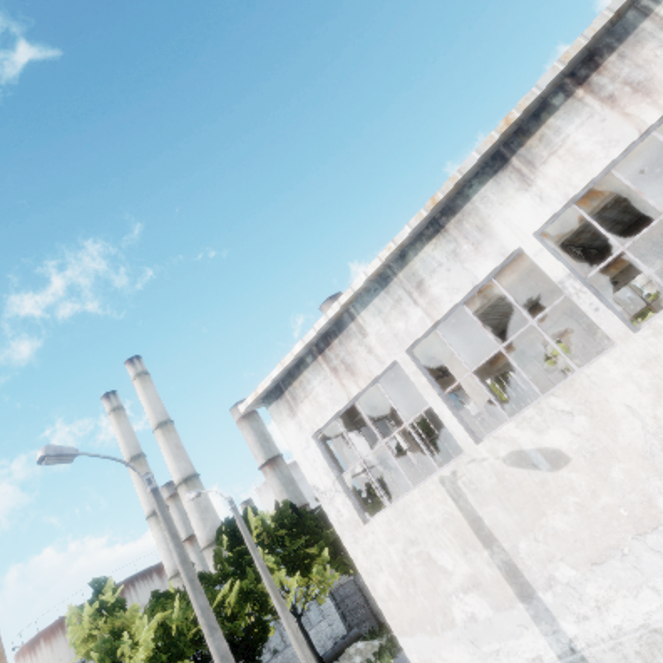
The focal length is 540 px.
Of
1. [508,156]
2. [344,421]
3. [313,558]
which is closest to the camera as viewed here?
[508,156]

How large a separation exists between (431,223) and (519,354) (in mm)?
19653

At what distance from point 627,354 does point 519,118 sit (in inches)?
201

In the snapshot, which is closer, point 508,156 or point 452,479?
point 508,156

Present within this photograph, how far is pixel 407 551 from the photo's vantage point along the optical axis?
14.5 metres

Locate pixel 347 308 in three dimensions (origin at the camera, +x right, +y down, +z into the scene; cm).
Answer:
(37, -71, 1483)

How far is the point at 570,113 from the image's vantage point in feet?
36.2

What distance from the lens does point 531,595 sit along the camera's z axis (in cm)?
1280

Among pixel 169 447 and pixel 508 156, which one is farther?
pixel 169 447

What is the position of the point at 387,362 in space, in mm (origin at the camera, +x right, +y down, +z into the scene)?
(1358, 675, 14256)

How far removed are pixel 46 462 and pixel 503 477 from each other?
10304 millimetres

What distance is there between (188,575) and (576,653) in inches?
320

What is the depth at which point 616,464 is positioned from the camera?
1148 centimetres

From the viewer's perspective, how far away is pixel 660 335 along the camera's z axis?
1074cm

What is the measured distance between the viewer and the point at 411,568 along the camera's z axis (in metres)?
14.5

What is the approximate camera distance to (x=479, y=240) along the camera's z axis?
1245 cm

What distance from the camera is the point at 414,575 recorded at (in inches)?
570

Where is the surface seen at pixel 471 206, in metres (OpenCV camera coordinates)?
(3.15, -2.94, 12.46)

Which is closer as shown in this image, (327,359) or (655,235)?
(327,359)

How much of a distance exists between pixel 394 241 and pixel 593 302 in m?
4.38

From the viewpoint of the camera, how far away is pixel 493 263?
12345mm

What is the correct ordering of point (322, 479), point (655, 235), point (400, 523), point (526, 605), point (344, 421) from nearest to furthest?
point (526, 605) < point (400, 523) < point (322, 479) < point (344, 421) < point (655, 235)

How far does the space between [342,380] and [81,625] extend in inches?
782
